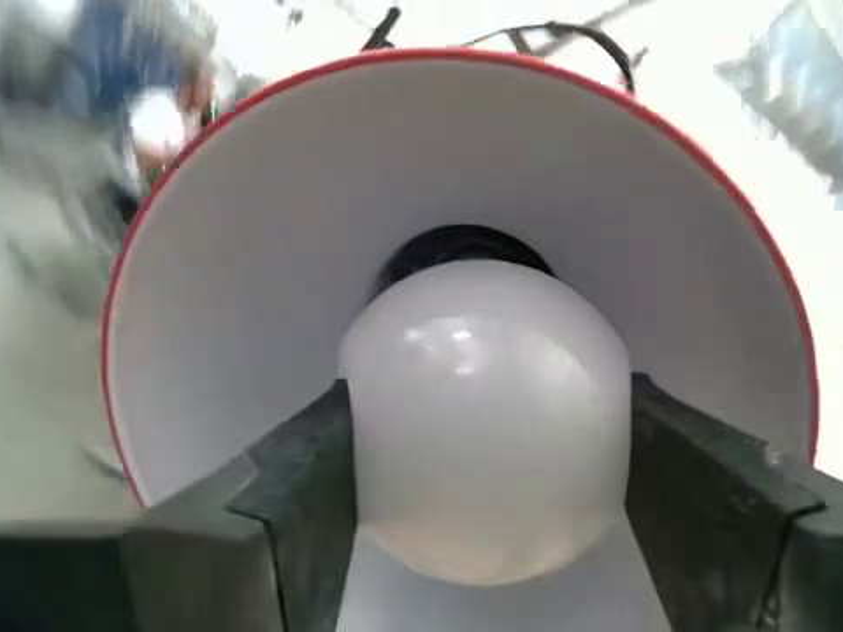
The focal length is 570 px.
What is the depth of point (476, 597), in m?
0.130
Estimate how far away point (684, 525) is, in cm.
7.6
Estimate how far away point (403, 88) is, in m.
0.090
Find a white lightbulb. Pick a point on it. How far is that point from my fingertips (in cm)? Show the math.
Where the fingertips would meet: at (486, 412), depth ≈ 10.9 cm
White lightbulb: at (485, 359), depth ≈ 9.0 cm
Forward = object depth − fingertip depth = 9.0 − 10.9 = -1.9 cm
Right of the fingertips ≈ -0.2 cm
Down from the fingertips ≈ -1.2 cm
Distance = √(forward² + right² + down²) = √((-1.9)² + (-0.2)² + (-1.2)²) = 2.3 cm
